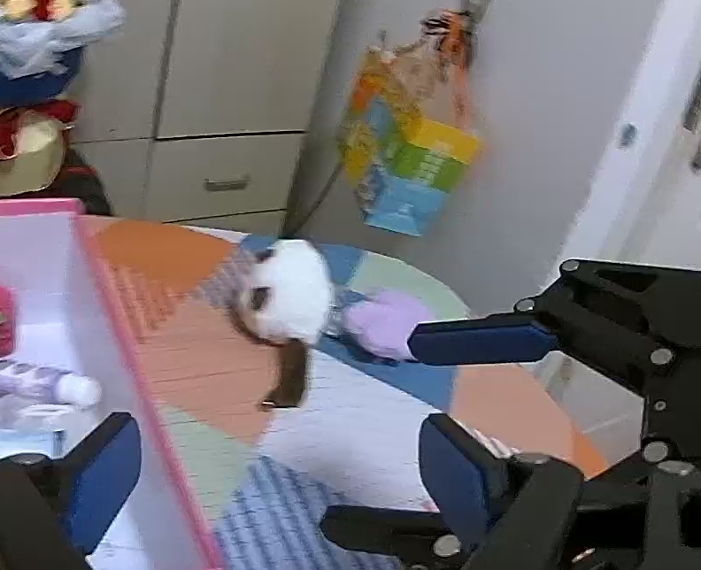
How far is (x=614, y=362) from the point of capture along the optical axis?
0.656 ft

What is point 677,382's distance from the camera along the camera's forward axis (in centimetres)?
18.2

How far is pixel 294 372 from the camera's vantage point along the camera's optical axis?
493 mm

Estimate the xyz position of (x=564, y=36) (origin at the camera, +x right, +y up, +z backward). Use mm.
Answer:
(306, 341, -845)

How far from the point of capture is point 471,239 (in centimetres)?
103.5

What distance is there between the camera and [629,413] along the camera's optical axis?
1340 mm

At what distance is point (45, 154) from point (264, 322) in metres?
0.505

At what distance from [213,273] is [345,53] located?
81.1cm

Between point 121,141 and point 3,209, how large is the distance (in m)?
0.774

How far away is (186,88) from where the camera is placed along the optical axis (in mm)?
1129

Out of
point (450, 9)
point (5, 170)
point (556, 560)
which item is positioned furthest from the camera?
point (450, 9)

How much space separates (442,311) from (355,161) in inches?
18.72

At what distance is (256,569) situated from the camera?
36.3cm

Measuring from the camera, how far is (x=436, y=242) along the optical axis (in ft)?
3.626

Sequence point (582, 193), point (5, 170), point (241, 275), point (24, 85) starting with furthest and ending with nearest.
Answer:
point (582, 193)
point (5, 170)
point (24, 85)
point (241, 275)

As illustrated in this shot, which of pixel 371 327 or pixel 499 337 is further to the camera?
pixel 371 327

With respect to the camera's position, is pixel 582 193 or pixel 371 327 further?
pixel 582 193

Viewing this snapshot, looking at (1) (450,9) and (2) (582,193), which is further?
(1) (450,9)

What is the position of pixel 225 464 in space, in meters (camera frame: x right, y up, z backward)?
(-0.081, -0.120, -0.423)

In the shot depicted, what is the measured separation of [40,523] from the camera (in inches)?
2.99

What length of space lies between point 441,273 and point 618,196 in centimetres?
33.4

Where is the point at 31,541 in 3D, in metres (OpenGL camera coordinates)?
(-0.039, -0.032, -0.071)

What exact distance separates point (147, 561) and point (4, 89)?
61.7 cm
